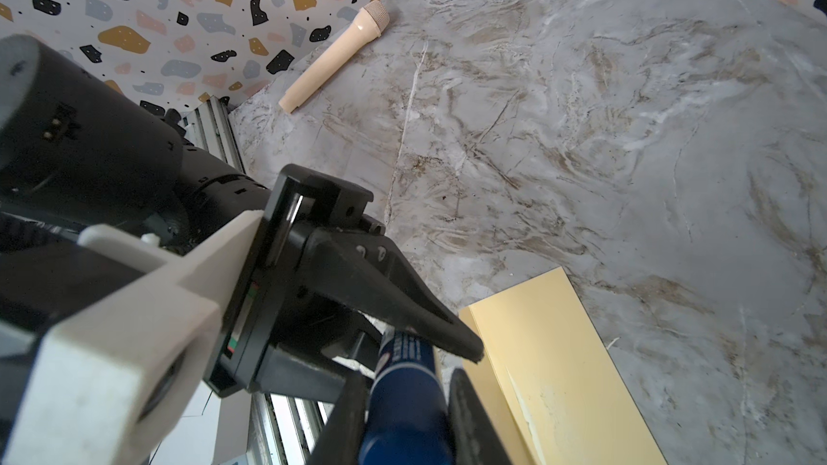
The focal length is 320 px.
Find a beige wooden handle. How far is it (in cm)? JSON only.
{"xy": [362, 31], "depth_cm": 53.9}
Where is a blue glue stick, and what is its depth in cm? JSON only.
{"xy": [406, 449], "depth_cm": 6.5}
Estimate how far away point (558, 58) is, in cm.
44.8
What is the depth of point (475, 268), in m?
0.383
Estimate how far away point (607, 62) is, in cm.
42.4
